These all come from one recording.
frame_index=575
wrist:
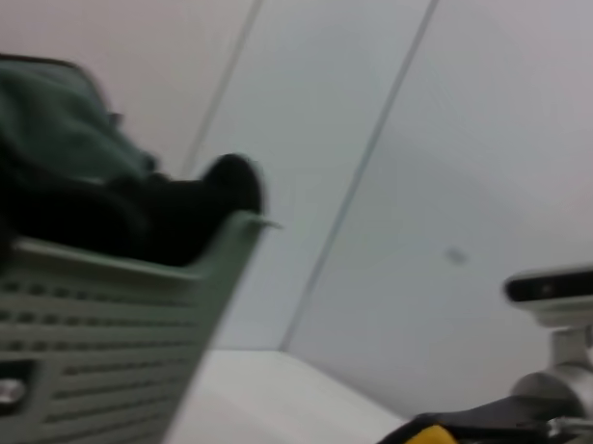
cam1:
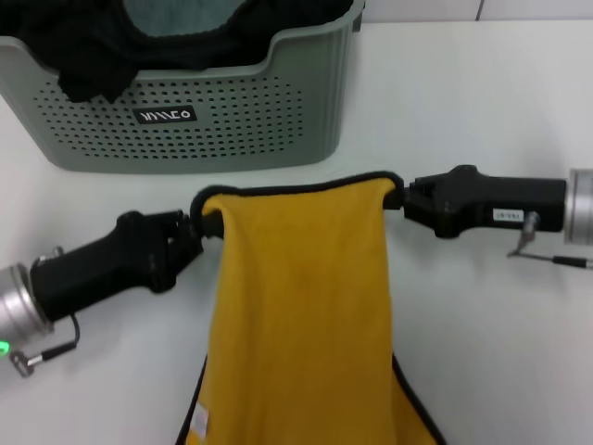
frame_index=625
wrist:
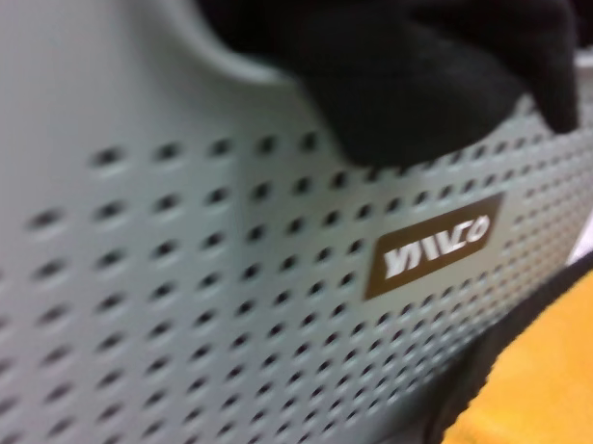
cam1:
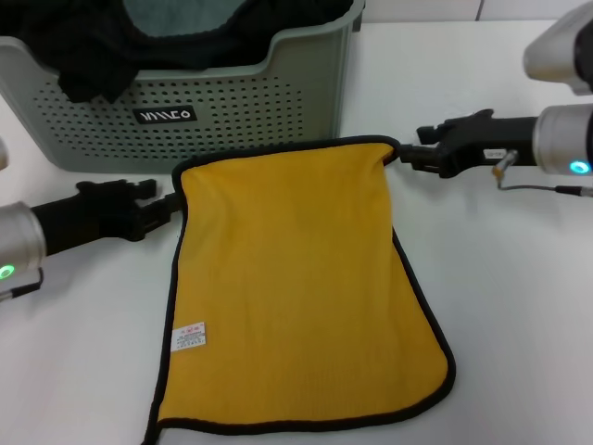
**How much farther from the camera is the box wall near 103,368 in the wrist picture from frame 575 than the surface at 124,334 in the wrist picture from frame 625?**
10.0 centimetres

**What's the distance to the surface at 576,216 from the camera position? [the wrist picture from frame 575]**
89.7 centimetres

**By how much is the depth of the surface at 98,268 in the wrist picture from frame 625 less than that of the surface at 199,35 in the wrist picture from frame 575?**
47.9 centimetres

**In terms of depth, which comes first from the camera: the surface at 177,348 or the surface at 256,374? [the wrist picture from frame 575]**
The surface at 177,348

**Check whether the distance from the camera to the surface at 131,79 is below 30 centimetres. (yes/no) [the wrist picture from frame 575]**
No

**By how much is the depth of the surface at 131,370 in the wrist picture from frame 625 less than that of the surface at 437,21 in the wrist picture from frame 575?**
87.2 centimetres

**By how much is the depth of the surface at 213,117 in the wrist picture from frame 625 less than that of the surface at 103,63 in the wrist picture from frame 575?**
39.0 centimetres

